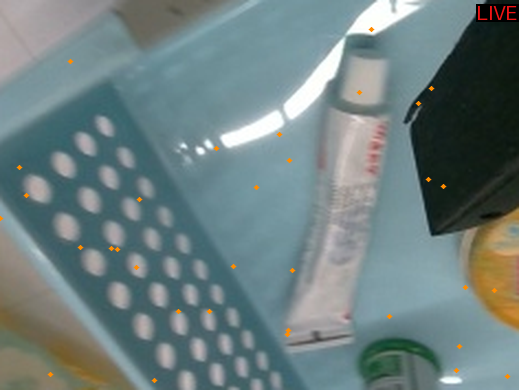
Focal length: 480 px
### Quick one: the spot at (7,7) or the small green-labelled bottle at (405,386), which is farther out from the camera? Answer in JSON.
{"result": "small green-labelled bottle at (405,386)"}

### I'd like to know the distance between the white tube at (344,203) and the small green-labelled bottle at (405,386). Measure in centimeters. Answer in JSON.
{"result_cm": 9.4}

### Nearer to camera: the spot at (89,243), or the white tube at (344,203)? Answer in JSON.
{"result": "spot at (89,243)"}

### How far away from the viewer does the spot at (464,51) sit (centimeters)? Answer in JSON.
{"result_cm": 7.5}

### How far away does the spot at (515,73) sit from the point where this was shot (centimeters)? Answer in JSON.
{"result_cm": 6.5}

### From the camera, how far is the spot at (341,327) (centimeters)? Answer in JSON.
{"result_cm": 23.5}

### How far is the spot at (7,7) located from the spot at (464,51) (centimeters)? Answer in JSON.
{"result_cm": 17.9}

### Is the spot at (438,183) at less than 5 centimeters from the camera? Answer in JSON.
{"result": false}

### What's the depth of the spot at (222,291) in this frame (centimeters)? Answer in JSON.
{"result_cm": 21.9}

